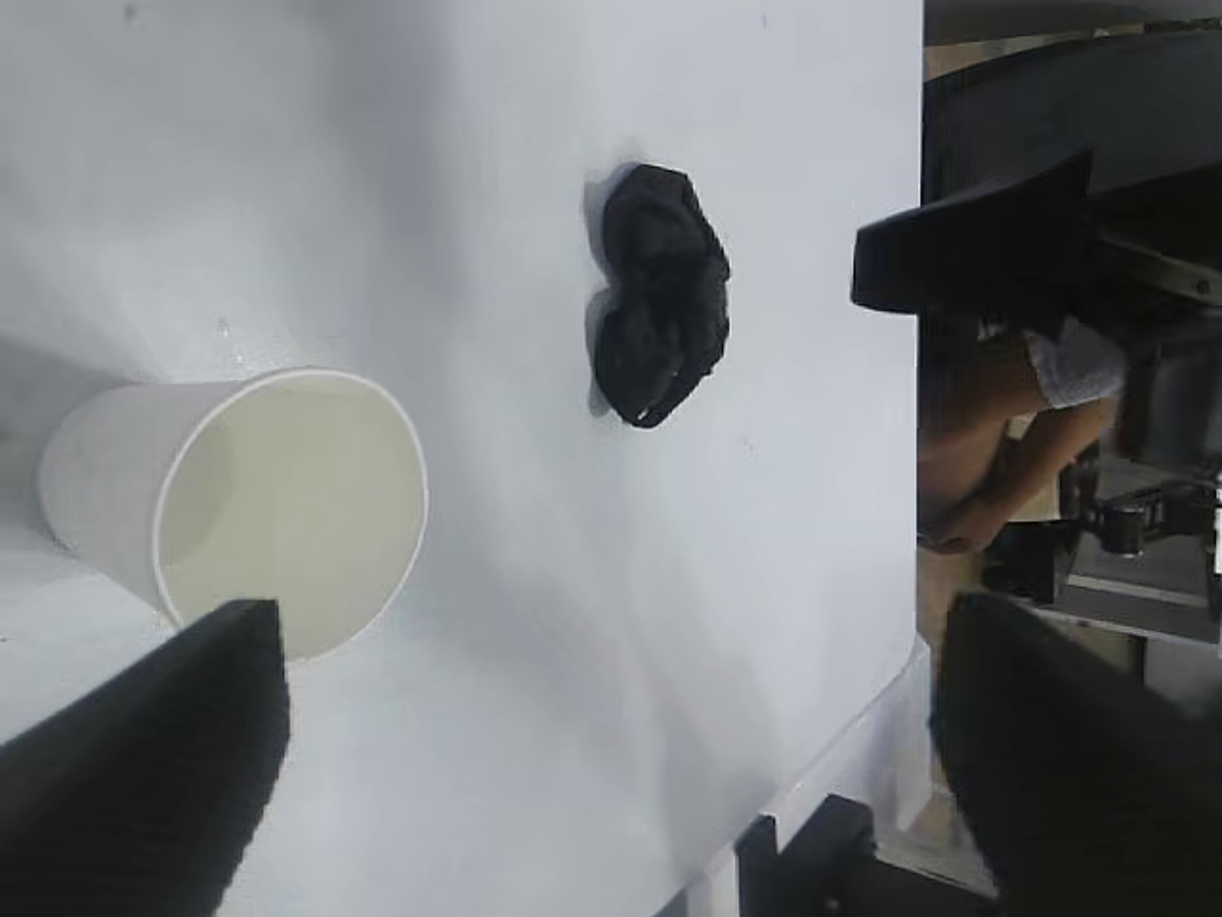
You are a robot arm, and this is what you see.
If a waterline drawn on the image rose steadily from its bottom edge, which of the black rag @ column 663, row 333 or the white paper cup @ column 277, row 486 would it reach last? The black rag.
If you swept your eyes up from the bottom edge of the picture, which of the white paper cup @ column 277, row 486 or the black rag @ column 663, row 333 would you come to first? The white paper cup.
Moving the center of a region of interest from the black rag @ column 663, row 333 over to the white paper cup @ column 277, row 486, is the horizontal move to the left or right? Left.
